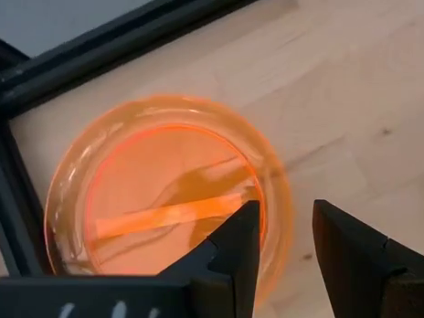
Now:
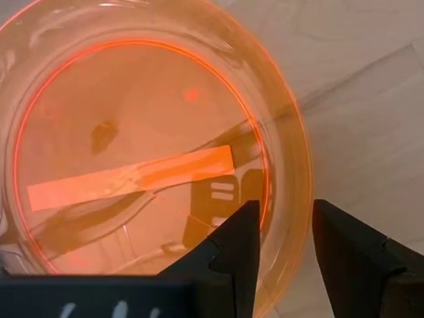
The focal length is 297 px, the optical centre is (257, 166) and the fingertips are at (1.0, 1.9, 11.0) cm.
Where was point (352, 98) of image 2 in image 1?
[313, 165]
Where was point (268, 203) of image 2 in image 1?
[264, 225]
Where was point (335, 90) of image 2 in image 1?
[303, 161]
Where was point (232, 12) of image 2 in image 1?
[240, 113]
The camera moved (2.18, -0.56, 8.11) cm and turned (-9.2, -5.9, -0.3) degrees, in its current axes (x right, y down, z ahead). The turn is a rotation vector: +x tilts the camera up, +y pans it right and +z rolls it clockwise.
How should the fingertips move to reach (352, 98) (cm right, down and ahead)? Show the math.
In image 1: (313, 165)
Lens distortion: small
With the camera's turn undone = (313, 165) rotated by (9.2, 5.9, 0.3) degrees = (347, 117)
Shift in y = 117 − 98 = 19 px
Pixels from centre = 117 − 166 = -49 px
Depth = (focal length × move down − pixels from centre × move ahead) / shift = (297 × (-0.56) − (-49) × 8.11) / 19 = (-166.32 − (-397.39)) / 19 = 231.07 / 19 = 12.2 cm
Right of the camera = (x − centre x) × depth / focal length = (352 − 257) × 12.2 / 297 = 3.9 cm
Down from the camera = (y − centre y) × depth / focal length = (98 − 166) × 12.2 / 297 = -2.8 cm
From the fingertips = (right, down, depth) − fingertips = (3.9, -2.8, 12.2) − (1.0, 1.9, 11.0) = (2.9, -4.7, 1.2) cm
If I closed now, would that point be between the fingertips? no
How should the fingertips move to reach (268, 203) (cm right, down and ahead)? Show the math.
In image 1: (264, 225)
Lens distortion: small
With the camera's turn undone = (264, 225) rotated by (9.2, 5.9, 0.3) degrees = (294, 177)
Shift in x = 294 − 268 = 26 px
Pixels from centre = 294 − 257 = 37 px
Depth = (focal length × move right − pixels from centre × move ahead) / shift = (297 × 2.18 − 37 × 8.11) / 26 = (647.46 − 300.07) / 26 = 347.39 / 26 = 13.4 cm
Right of the camera = (x − centre x) × depth / focal length = (268 − 257) × 13.4 / 297 = 0.5 cm
Down from the camera = (y − centre y) × depth / focal length = (203 − 166) × 13.4 / 297 = 1.7 cm
From the fingertips = (right, down, depth) − fingertips = (0.5, 1.7, 13.4) − (1.0, 1.9, 11.0) = (-0.5, -0.2, 2.4) cm
If I closed now, would that point be between the fingertips? no
